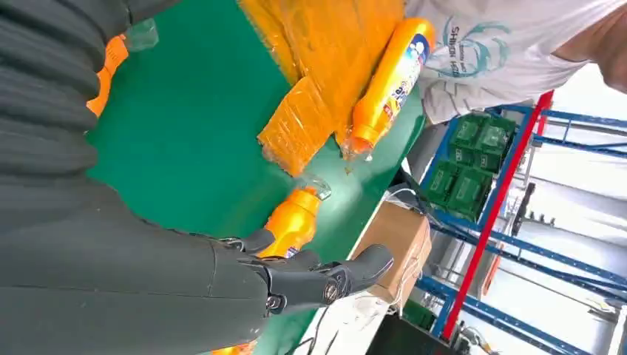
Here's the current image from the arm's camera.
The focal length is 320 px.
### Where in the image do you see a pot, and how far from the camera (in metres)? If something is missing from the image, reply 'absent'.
absent

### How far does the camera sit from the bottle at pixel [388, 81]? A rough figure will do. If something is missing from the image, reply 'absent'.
0.6 m

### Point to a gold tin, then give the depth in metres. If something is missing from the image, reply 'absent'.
absent

